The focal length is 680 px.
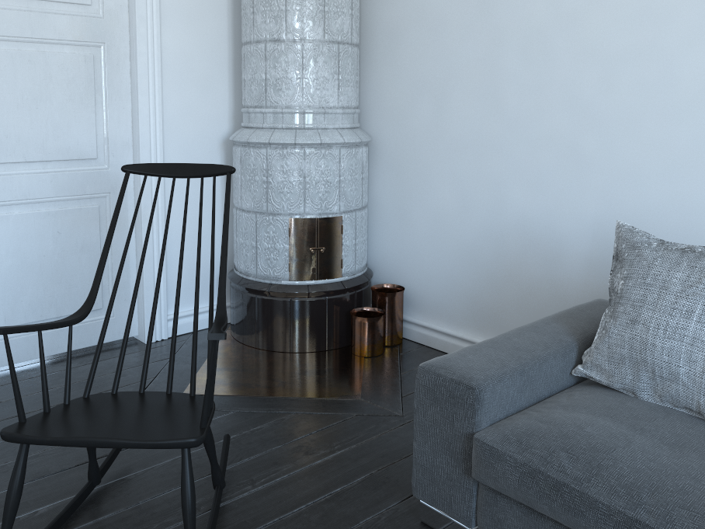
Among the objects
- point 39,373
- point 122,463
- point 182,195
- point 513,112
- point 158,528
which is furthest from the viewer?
point 182,195

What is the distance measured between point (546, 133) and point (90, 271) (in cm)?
222

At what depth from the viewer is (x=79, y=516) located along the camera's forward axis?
6.91ft

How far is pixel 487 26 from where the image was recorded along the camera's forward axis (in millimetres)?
2958

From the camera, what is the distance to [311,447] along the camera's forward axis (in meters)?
2.51

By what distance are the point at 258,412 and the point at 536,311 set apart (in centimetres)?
126

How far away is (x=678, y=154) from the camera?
8.06 ft

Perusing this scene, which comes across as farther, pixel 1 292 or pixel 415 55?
pixel 415 55

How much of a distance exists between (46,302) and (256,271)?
98 cm

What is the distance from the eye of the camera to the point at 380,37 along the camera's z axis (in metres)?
3.45

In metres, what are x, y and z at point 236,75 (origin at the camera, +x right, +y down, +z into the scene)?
(-0.63, -1.02, 3.60)

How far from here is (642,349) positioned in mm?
1929

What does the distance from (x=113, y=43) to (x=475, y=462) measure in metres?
2.52

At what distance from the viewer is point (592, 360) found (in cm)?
208

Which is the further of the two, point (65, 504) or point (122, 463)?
point (122, 463)

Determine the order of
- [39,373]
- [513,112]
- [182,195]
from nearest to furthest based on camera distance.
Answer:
[513,112], [39,373], [182,195]

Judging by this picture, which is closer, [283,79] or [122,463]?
[122,463]

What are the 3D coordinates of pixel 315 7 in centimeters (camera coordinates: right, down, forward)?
(-17, -121, 311)

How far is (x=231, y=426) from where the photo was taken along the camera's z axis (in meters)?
2.66

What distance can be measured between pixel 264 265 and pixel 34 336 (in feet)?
3.61

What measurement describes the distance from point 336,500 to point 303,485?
0.45 feet

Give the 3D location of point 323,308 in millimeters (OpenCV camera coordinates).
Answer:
(-142, 209, 3384)

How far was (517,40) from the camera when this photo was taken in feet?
9.39
